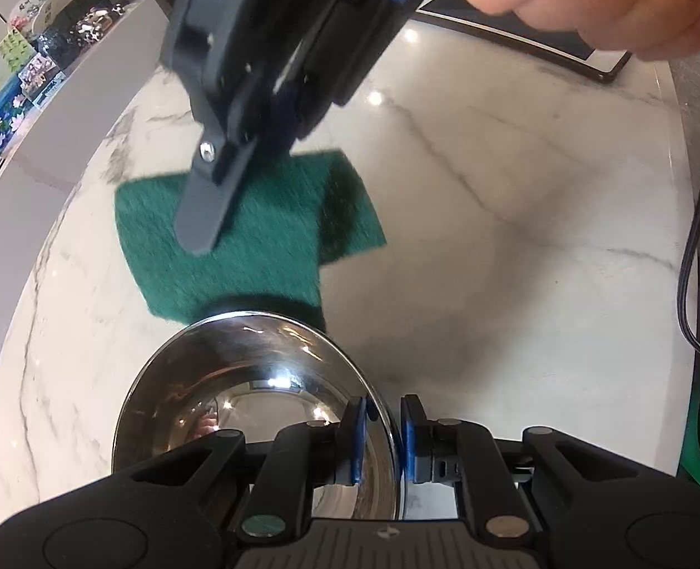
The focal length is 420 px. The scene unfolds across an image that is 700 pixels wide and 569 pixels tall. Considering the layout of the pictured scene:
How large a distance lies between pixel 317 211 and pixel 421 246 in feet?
0.382

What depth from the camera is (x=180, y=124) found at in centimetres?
38.1

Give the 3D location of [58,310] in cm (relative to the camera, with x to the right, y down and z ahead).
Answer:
(-28.7, 2.1, 33.3)

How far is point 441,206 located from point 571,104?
13.1 cm

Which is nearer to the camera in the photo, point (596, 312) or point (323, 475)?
point (323, 475)

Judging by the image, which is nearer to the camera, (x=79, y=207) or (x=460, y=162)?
(x=460, y=162)

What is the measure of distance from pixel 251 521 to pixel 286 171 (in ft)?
0.346

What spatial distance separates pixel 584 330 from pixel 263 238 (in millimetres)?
161

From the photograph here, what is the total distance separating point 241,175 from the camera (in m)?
0.124

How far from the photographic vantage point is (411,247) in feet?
0.778

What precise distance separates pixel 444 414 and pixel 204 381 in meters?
0.114

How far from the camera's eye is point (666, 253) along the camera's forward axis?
186mm

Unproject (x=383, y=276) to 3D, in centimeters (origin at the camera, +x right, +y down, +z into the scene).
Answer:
(1.9, -0.4, 23.5)

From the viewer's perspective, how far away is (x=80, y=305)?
321 mm

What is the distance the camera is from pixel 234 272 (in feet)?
0.483

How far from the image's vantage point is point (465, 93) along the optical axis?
0.279m

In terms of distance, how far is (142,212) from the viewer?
147 millimetres

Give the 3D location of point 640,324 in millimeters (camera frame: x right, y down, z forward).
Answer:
(150, 19, 177)

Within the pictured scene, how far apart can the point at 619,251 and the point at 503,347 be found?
8.9 centimetres

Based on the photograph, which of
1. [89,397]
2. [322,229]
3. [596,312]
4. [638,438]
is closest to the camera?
[322,229]

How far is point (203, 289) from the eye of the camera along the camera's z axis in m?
0.155

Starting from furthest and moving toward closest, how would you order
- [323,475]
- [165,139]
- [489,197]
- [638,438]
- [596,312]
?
[165,139]
[489,197]
[596,312]
[638,438]
[323,475]
